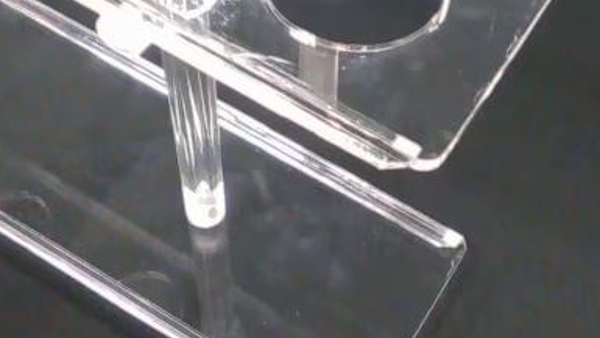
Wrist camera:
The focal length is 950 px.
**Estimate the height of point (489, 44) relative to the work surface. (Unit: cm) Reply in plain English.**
Its height is 18.5 centimetres.

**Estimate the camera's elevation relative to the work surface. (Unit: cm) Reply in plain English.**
The camera is at 35.7 centimetres.

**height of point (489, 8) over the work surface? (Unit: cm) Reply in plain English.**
It's 18.4 centimetres up.

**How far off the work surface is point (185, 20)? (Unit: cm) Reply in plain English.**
It's 17.8 centimetres up.

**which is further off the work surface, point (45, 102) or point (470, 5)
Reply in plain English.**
It's point (470, 5).

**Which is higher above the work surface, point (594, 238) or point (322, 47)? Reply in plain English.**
It's point (322, 47).

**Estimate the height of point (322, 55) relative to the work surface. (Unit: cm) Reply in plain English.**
It's 18.2 centimetres up.

